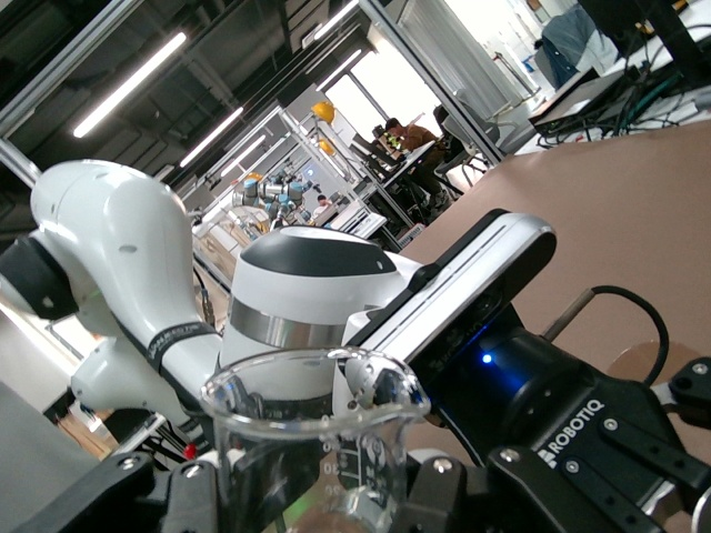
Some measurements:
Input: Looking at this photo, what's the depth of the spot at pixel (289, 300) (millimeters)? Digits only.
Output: 288
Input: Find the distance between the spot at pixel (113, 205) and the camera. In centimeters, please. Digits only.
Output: 40.5
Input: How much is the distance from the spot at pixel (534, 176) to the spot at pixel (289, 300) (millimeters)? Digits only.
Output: 965
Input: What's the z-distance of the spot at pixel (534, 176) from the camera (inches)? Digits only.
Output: 42.5
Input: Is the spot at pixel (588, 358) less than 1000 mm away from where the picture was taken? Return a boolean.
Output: True
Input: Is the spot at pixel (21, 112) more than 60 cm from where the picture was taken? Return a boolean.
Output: True
